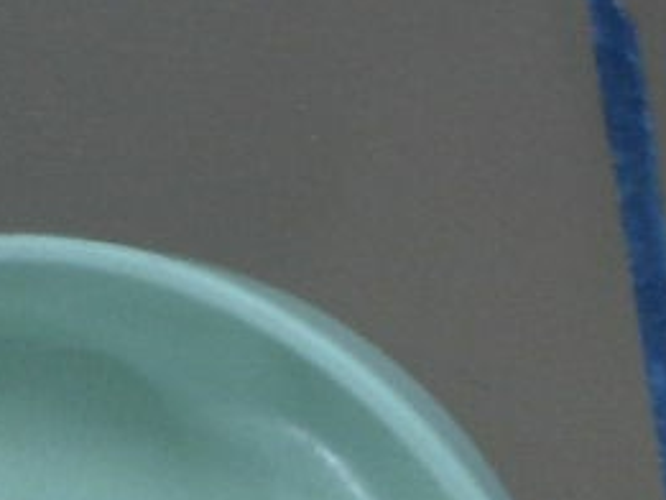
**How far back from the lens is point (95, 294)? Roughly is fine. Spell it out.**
twenty centimetres

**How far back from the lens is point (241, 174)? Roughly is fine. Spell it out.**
twenty-nine centimetres

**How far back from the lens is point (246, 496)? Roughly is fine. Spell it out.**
twenty centimetres

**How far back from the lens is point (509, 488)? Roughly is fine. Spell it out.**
twenty-eight centimetres

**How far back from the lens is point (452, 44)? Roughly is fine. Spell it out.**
twenty-six centimetres

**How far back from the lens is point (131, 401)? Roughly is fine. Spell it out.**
twenty centimetres

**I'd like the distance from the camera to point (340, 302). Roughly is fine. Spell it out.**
twenty-eight centimetres

